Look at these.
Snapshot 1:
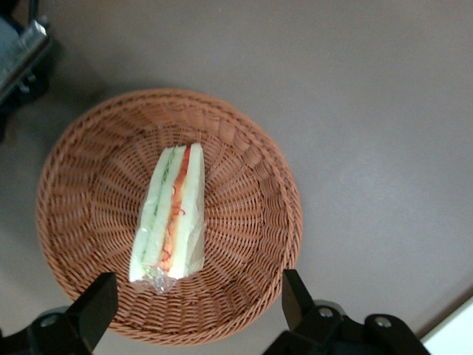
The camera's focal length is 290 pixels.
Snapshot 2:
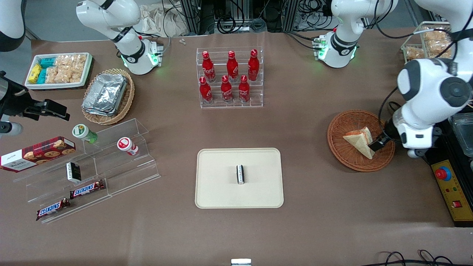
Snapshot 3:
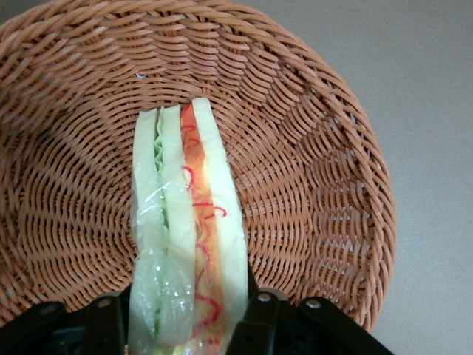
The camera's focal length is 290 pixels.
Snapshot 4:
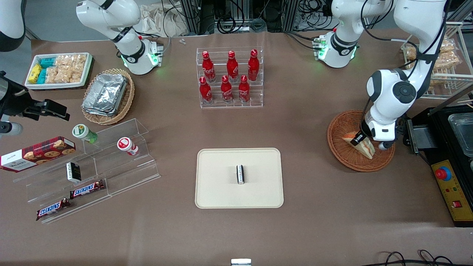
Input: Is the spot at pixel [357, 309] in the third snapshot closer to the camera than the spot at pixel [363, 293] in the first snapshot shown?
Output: Yes.
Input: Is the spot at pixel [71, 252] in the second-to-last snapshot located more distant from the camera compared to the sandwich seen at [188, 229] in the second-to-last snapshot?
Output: Yes.
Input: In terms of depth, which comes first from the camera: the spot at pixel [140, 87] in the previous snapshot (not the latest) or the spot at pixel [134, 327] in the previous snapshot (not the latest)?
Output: The spot at pixel [134, 327] in the previous snapshot (not the latest).
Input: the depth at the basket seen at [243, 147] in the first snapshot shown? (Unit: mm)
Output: 325 mm.
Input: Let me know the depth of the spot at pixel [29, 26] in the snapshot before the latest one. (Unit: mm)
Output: 152 mm.
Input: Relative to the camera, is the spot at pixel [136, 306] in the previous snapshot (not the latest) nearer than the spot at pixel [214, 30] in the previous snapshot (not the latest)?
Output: Yes.
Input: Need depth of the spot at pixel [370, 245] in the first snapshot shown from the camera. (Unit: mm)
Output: 372 mm.
